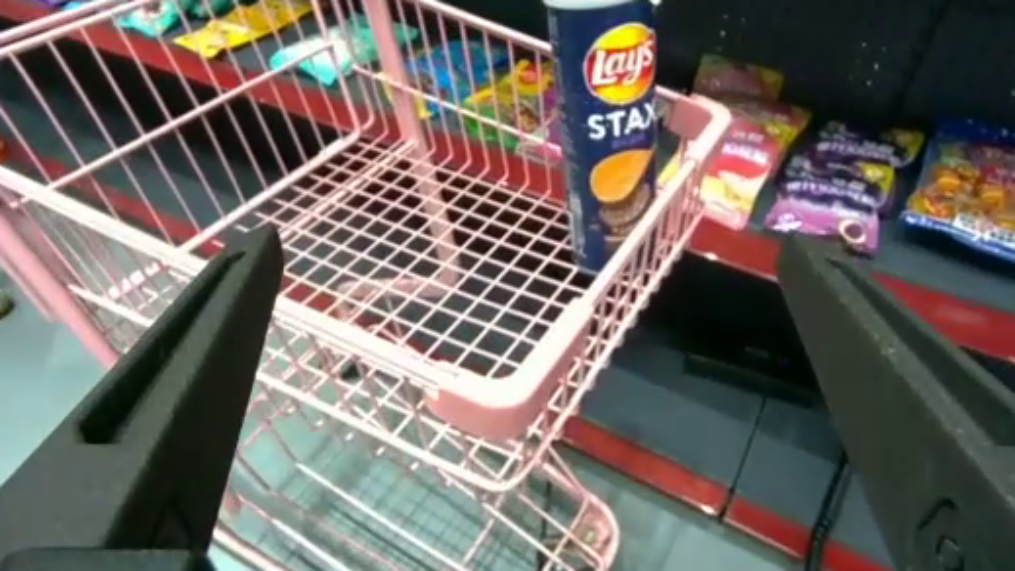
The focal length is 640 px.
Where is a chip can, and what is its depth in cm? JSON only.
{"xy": [607, 112], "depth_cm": 40.2}
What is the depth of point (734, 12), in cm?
83.4
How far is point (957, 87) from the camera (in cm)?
76.3
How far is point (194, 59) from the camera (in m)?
1.028
